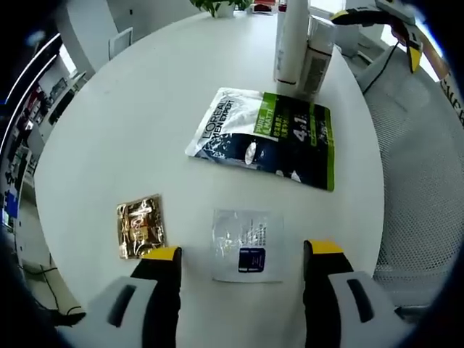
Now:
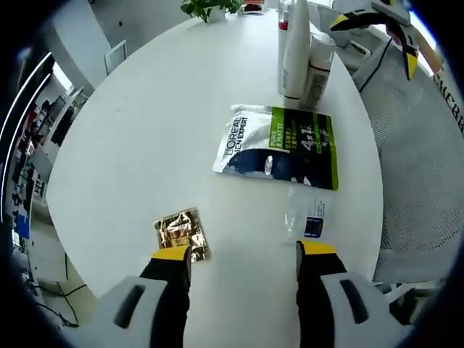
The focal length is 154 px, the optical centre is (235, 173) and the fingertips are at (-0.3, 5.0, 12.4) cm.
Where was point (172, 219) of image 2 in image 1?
[134, 205]
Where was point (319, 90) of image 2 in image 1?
[318, 77]
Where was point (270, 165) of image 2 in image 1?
[252, 153]
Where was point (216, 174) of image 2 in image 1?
[189, 158]
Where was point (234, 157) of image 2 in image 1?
[211, 141]
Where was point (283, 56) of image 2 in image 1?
[280, 39]
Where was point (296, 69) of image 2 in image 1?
[292, 48]
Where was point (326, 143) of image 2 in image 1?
[323, 136]
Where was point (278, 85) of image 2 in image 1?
[273, 73]
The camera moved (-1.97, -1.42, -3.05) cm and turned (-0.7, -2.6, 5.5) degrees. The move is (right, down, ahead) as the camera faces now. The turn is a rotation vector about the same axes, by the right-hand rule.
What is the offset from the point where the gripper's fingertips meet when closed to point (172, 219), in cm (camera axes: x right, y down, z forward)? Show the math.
Match in image 1: (134, 205)
Lens distortion: too large to triangulate
Depth: about 17.3 cm
Right of the camera: about -7.8 cm
Down from the camera: about 5.6 cm
From the fingertips = (right, down, depth) - fingertips = (-7.8, 5.6, 17.3) - (-0.3, 5.0, 12.4) = (-7.5, 0.6, 4.9) cm
Between the fingers? no
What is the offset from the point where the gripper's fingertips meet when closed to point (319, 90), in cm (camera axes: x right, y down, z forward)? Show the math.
Match in image 1: (318, 77)
Lens distortion: too large to triangulate
Depth: about 16.3 cm
Right of the camera: about 11.3 cm
Down from the camera: about -11.2 cm
From the fingertips = (right, down, depth) - fingertips = (11.3, -11.2, 16.3) - (-0.3, 5.0, 12.4) = (11.6, -16.2, 3.9) cm
Between the fingers? no
